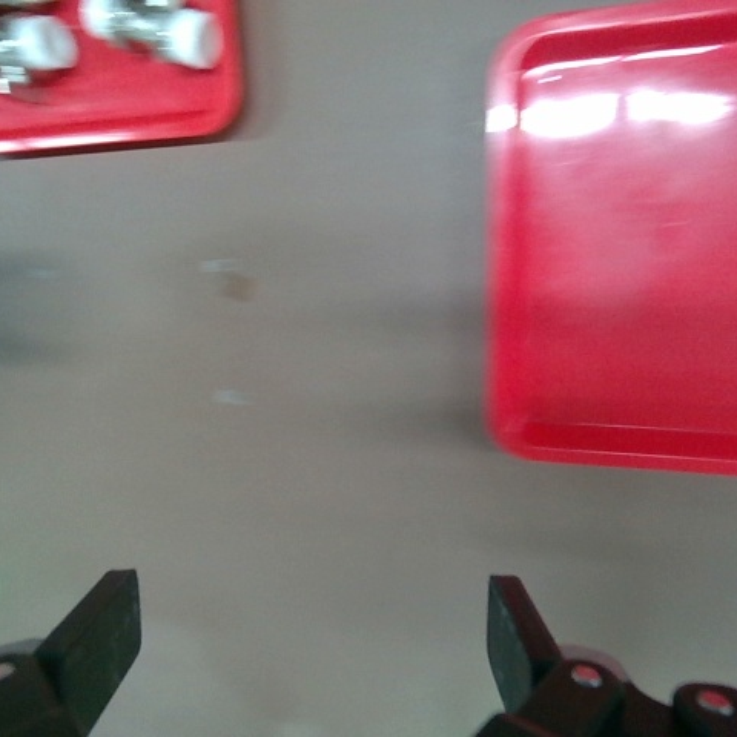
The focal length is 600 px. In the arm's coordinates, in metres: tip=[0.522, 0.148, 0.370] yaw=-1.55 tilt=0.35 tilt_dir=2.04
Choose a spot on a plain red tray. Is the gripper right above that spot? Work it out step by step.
Plain red tray: pixel (667, 138)
Where the gripper would land: (476, 330)
Error right in the image: about 0.132 m
Error up in the image: about 0.148 m
Image right, in the arm's axes = (cos(yaw), sin(yaw)) = (cos(-1.55), sin(-1.55)) = (0.021, -1.000)
Image up, in the arm's axes = (-sin(yaw), cos(yaw)) = (1.000, 0.021)
Move = error right * image right + error up * image up = 0.132 * (0.021, -1.000) + 0.148 * (1.000, 0.021) = (0.151, -0.129) m
New position = tip + move = (0.522, 0.148) + (0.151, -0.129) = (0.673, 0.019) m
Distance to move = sqrt(0.151^2 + (-0.129)^2) = 0.199 m
Lined up (within 0.02 m)? 0.199 >= 0.02, so no
